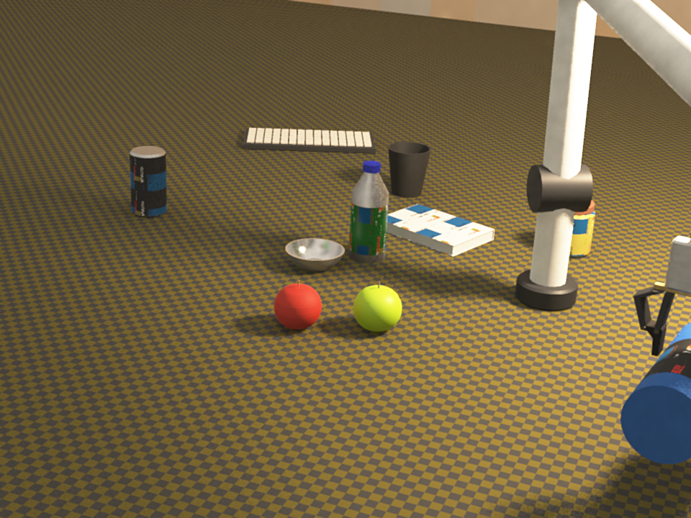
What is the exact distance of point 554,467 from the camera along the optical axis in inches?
52.07

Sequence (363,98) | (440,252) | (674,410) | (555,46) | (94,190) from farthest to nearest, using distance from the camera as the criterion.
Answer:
1. (363,98)
2. (94,190)
3. (440,252)
4. (555,46)
5. (674,410)

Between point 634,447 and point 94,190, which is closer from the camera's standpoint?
point 634,447

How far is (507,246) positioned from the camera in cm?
199.1

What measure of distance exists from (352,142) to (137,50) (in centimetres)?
115.6

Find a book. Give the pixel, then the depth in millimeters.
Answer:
[437, 229], 1996 millimeters

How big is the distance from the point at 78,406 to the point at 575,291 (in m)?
0.799

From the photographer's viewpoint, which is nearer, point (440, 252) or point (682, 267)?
point (682, 267)

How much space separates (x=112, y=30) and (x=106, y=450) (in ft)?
8.486

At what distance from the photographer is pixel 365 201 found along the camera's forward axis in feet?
6.054

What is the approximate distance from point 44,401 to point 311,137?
1.242 meters

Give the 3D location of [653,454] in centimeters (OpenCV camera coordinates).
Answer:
(32.6, 20.7, 116.0)

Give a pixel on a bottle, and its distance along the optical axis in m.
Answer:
(368, 216), 1.854 m

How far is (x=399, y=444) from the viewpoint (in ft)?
4.445

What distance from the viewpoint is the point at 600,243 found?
202.6cm

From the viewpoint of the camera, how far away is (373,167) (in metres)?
1.839

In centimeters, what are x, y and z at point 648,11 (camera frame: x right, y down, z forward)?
(38.0, -31.2, 137.7)

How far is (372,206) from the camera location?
1848 mm

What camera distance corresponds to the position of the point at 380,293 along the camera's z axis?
1614mm
